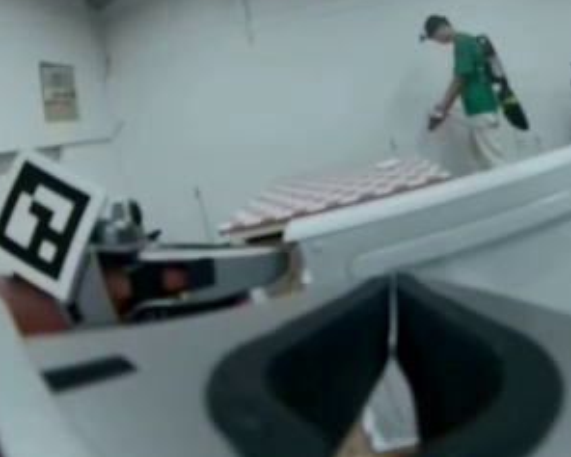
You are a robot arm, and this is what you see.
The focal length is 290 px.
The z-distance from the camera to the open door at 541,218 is 15 cm.
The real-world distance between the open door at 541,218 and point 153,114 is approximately 358 cm.
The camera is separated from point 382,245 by 19 cm.
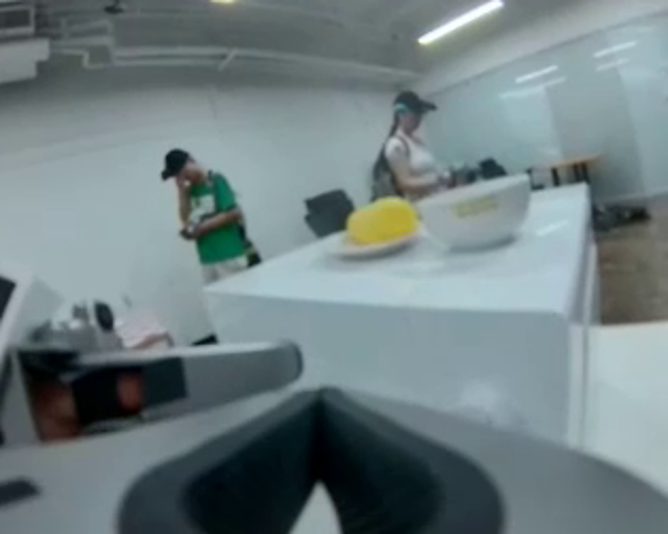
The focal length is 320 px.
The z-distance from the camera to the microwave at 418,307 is 20 cm.
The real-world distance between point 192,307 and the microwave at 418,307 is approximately 319 cm.
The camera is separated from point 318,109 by 413 cm.
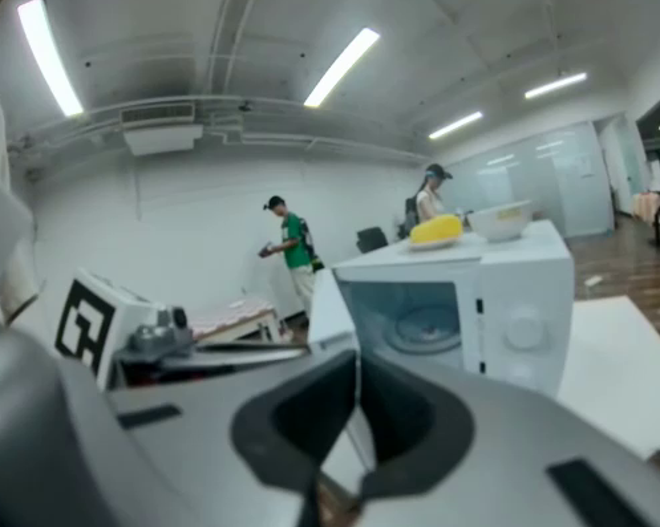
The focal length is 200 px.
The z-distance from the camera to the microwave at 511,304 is 16 cm.
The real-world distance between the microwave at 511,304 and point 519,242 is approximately 10 cm.
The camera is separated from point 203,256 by 264 cm.
